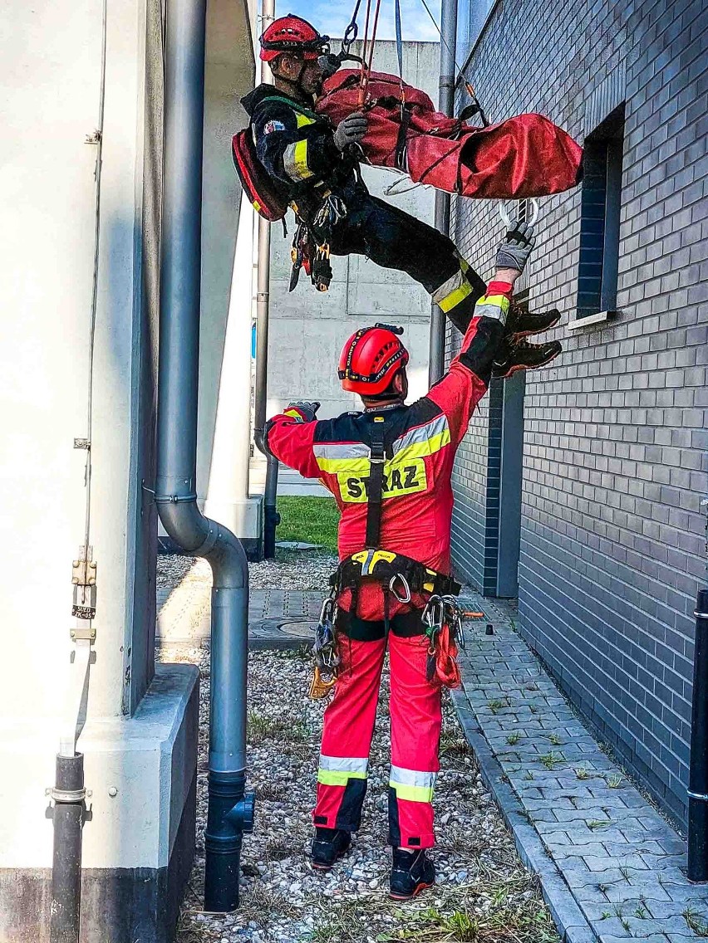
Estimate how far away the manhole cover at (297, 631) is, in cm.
853.1
